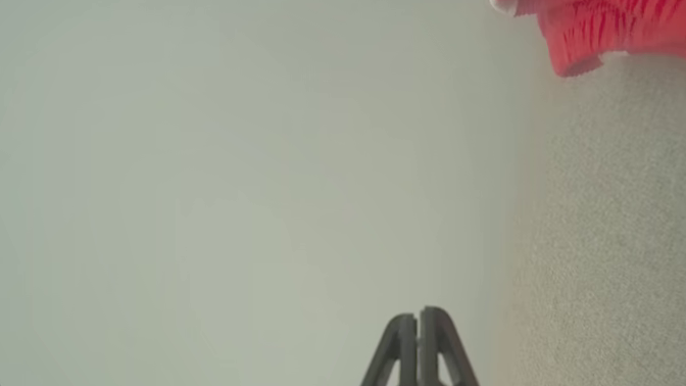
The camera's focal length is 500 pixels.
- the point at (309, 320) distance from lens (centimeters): 90
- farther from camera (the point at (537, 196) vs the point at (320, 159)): point at (320, 159)
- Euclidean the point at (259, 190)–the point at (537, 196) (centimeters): 51
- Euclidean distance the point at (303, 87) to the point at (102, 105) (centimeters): 30
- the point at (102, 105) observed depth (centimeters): 80
